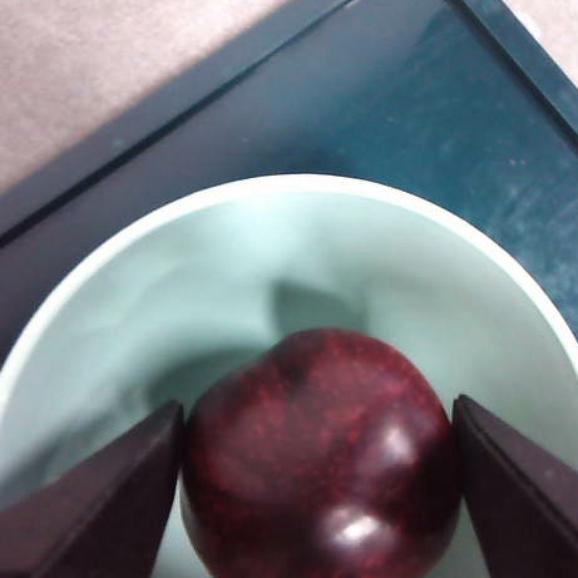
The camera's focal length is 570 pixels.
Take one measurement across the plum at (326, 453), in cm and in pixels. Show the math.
Physical size: about 5.1 cm
Endpoints: (183, 453), (455, 453)
Size in pixels = 455 - 183 = 272 px
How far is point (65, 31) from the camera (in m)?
0.175
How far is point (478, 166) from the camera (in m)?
0.187
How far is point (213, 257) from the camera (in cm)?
13.5
